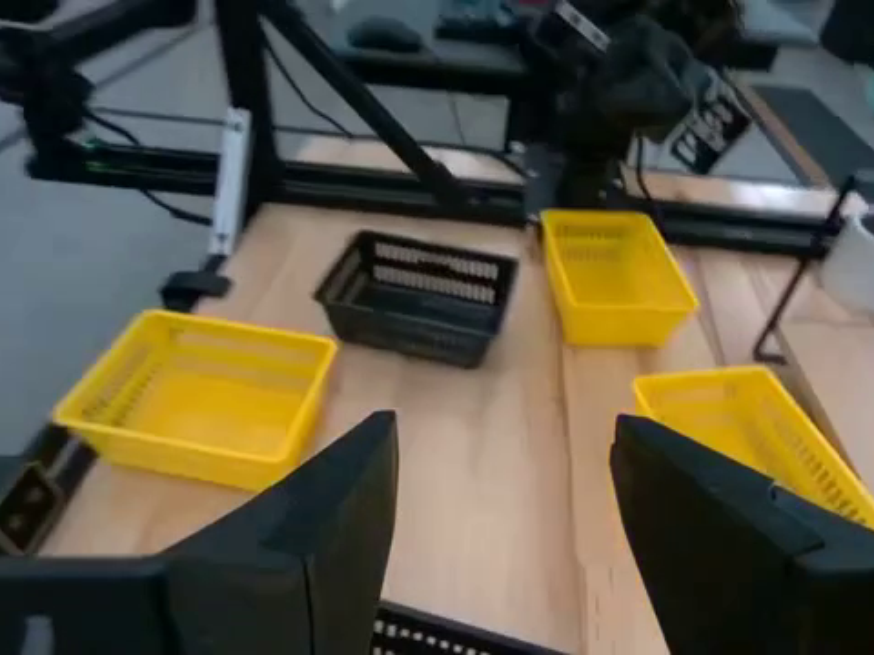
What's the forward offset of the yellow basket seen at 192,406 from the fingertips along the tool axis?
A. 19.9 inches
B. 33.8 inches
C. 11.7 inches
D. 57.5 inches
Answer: C.
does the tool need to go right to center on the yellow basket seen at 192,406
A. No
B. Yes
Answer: A.
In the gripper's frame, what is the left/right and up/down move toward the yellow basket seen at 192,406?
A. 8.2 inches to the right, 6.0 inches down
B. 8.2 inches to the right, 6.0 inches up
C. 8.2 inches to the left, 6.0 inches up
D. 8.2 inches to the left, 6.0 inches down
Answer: D.
